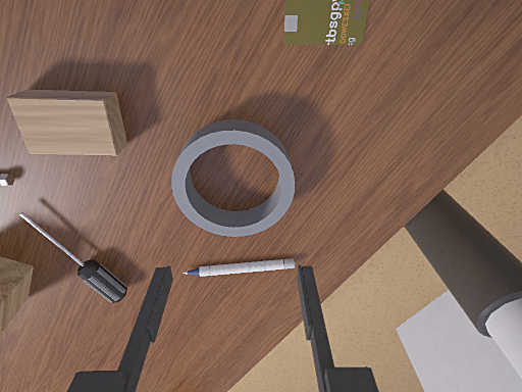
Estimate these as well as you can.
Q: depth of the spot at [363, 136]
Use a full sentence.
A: The range from the camera to the spot at [363, 136] is 24.2 centimetres.
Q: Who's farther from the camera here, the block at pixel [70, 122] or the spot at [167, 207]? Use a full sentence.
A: When the block at pixel [70, 122] and the spot at [167, 207] are compared by camera distance, the farther is the spot at [167, 207].
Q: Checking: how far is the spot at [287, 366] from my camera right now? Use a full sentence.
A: Seen from the camera, the spot at [287, 366] lies at a depth of 176.3 centimetres.
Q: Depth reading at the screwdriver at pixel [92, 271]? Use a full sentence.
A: The estimated depth of the screwdriver at pixel [92, 271] from the camera is 28.8 centimetres.
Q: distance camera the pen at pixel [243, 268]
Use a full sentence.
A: From the lens, the pen at pixel [243, 268] is about 30.4 centimetres away.
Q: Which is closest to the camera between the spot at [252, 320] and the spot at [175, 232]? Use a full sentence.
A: Of the spot at [252, 320] and the spot at [175, 232], the camera is closer to the spot at [175, 232].
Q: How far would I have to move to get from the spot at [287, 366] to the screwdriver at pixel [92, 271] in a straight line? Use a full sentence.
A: The direct distance between the spot at [287, 366] and the screwdriver at pixel [92, 271] works out to 177.5 centimetres.
